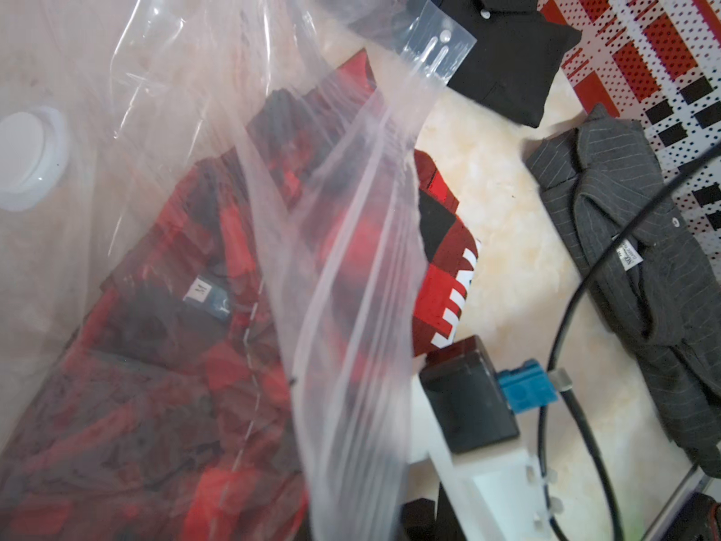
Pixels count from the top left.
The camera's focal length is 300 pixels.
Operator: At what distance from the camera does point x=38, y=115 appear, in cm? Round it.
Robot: Around 18 centimetres.
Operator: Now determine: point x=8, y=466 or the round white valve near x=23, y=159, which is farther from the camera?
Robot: That would be the round white valve near x=23, y=159.
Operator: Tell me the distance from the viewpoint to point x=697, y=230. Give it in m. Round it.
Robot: Looks like 0.40 metres.
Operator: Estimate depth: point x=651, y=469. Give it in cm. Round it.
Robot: It's 29 centimetres away.
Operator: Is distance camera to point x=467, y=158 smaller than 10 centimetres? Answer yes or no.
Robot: No.
